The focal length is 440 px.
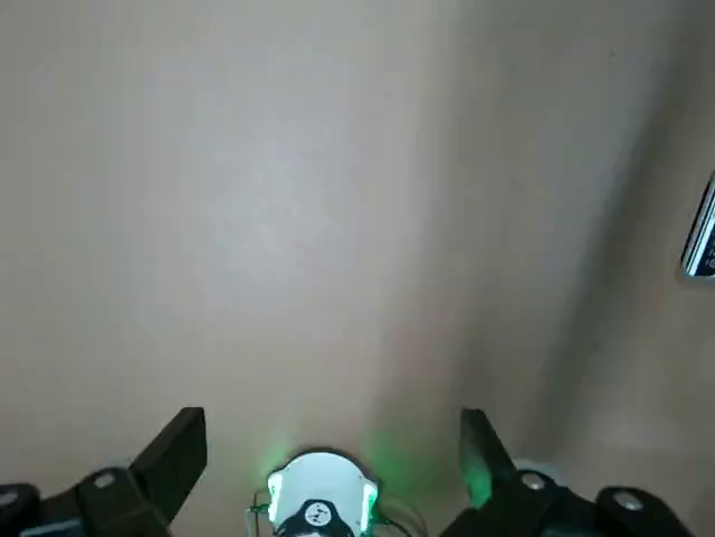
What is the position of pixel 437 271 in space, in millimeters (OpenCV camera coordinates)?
(109, -5, 610)

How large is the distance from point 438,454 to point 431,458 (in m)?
0.013

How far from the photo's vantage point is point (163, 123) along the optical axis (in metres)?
0.548

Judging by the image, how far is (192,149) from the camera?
55.9 cm

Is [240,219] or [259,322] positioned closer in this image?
[240,219]

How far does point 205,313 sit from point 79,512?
58.4cm

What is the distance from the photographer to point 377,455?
0.735 meters

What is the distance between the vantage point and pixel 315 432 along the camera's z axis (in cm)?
72.1

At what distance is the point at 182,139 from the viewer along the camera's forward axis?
55.4cm

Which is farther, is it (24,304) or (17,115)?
(24,304)

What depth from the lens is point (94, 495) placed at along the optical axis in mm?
92

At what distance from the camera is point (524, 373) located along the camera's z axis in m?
0.666

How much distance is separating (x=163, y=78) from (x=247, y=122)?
0.367ft

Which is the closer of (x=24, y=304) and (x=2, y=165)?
(x=2, y=165)

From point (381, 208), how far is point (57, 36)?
0.442 meters

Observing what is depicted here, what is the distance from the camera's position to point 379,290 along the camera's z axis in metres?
0.623

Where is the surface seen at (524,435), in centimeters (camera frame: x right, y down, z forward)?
(27.2, 26.5, 71.0)
